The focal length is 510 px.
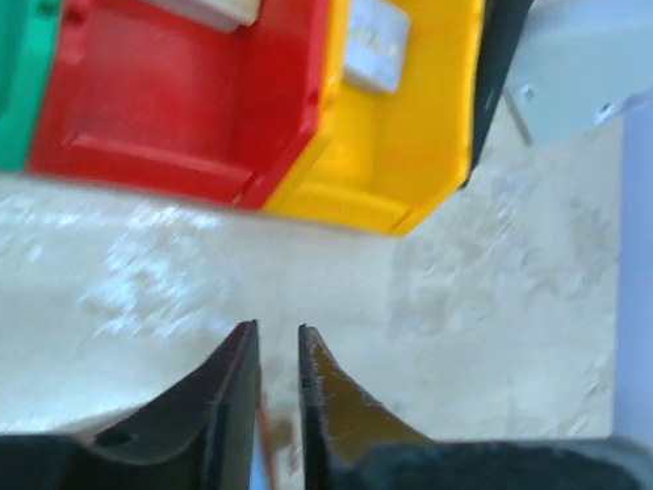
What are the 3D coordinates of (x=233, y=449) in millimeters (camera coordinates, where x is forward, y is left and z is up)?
(87, 16, -35)

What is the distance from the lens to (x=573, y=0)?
0.44m

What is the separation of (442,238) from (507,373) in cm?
16.9

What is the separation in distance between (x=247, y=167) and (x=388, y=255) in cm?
16.1

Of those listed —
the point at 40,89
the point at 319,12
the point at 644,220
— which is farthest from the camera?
the point at 644,220

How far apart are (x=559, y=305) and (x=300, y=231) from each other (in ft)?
1.15

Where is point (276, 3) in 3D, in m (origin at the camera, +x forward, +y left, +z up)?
(0.284, 0.028, 0.135)

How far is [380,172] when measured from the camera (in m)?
0.38

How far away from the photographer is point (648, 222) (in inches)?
24.79

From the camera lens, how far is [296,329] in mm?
349

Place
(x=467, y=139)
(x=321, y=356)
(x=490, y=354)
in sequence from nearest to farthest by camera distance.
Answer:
(x=321, y=356) < (x=467, y=139) < (x=490, y=354)

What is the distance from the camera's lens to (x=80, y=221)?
0.26m

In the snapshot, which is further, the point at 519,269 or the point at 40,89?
the point at 519,269

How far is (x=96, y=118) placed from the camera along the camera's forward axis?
26.4cm

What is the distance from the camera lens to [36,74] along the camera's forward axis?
0.610 feet

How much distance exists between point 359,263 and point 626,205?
0.44 m

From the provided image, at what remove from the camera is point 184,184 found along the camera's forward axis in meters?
0.26

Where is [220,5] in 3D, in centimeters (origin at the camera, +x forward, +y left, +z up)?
(27.7, 5.8, 13.0)

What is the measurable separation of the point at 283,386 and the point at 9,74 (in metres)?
0.24

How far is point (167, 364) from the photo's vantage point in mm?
294

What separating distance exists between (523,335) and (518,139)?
194mm

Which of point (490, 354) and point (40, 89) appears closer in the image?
point (40, 89)
